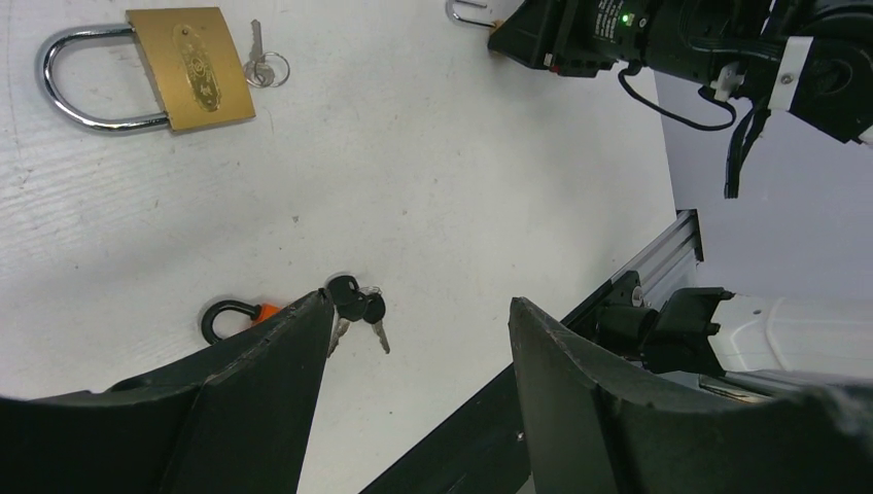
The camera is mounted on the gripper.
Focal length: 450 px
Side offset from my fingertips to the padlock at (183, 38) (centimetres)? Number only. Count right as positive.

-14.2

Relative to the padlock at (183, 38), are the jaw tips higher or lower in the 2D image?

lower

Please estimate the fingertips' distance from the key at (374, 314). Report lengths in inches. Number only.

8.4

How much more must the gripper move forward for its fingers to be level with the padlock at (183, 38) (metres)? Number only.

0.174

